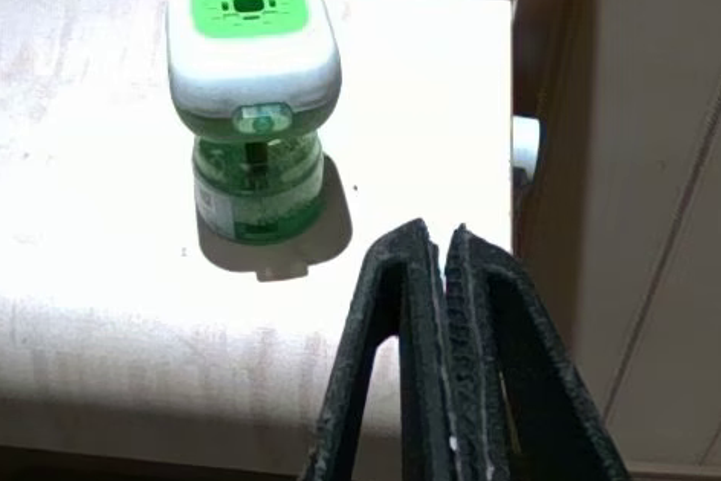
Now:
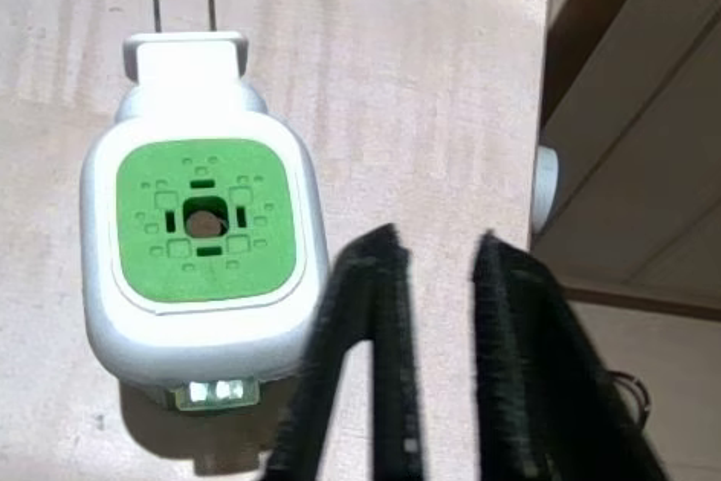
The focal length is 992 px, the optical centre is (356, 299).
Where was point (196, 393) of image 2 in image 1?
[247, 117]
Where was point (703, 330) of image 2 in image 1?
out of view
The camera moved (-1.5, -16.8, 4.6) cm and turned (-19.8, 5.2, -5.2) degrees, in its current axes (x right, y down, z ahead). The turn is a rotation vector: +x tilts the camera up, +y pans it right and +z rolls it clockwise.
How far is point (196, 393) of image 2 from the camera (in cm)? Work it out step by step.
Match in image 1: (247, 117)
Lens distortion: small
Without the rotation = (247, 117) rotated by (19.8, -5.2, 5.2) degrees = (169, -300)
Parallax in y = -300 - 393 = -693 px
Pixels from centre = -300 - 299 = -599 px
Depth = (focal length * move down - pixels from centre * move ahead) / parallax = (992 * (-16.8) - (-599) * 4.6) / (-693) = (-16665.6 - (-2755.4)) / (-693) = -13910.2 / (-693) = 20.1 cm
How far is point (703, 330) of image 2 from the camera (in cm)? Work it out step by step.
Match in image 1: out of view, so can't triangulate
Depth by eye ~ 121.8 cm
